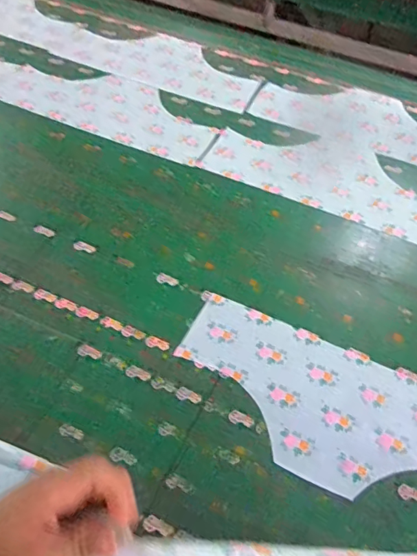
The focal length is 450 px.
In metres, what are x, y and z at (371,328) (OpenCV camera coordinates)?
(0.241, 0.076, 0.645)

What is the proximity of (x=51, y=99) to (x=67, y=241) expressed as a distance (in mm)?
383

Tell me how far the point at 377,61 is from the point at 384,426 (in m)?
0.939

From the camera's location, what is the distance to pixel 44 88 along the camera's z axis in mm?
987

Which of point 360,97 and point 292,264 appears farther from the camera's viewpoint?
point 360,97

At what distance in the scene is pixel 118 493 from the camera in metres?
0.304

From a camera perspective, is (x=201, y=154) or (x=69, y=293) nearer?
(x=69, y=293)

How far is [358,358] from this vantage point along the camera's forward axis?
2.036 feet

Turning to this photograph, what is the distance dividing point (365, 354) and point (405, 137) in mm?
500

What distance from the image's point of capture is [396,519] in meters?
0.508

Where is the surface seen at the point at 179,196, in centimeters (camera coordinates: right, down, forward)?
(-4.8, -14.2, 80.5)

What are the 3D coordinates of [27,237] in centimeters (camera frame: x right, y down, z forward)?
(-28.9, -6.4, 76.3)

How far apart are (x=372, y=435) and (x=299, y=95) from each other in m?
0.704

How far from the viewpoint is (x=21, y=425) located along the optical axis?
0.590 metres

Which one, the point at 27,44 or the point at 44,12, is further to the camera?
the point at 44,12

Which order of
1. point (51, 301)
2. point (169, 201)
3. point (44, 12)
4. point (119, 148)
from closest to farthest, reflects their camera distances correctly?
point (51, 301) < point (169, 201) < point (119, 148) < point (44, 12)

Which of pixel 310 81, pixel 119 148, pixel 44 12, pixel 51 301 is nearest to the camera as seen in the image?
pixel 51 301

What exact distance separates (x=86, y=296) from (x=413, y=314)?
1.617 feet

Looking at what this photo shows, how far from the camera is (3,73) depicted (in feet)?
3.322

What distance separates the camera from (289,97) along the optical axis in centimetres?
94.9

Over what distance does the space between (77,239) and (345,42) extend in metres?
0.869

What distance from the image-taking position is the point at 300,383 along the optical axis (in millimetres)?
605

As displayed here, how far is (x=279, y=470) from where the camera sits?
21.43 inches
